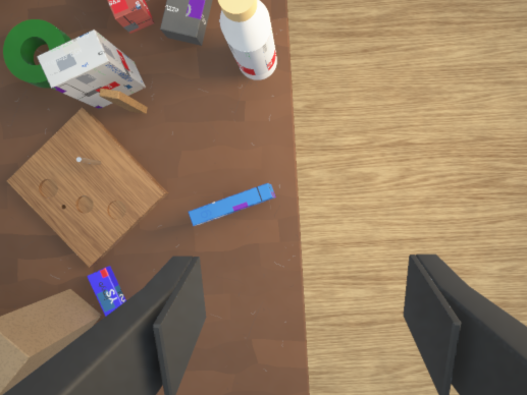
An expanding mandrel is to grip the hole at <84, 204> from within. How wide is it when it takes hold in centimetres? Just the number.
2.0
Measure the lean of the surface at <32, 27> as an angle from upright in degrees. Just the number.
90
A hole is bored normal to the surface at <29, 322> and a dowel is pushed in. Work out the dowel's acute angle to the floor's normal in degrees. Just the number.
90
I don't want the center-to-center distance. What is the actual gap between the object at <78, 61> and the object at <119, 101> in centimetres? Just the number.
1.1
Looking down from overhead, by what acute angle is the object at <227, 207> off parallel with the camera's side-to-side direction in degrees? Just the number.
20
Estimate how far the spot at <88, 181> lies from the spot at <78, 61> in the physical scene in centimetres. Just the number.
13.3
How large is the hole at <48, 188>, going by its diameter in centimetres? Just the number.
2.2
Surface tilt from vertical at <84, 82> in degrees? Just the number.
0
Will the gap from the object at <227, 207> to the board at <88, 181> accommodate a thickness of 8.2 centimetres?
nope
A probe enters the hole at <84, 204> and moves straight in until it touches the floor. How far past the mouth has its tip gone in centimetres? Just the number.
0.5
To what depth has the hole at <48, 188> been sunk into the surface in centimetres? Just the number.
0.4
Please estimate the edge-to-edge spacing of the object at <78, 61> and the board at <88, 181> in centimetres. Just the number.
1.0
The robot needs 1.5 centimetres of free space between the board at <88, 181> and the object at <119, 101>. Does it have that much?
yep
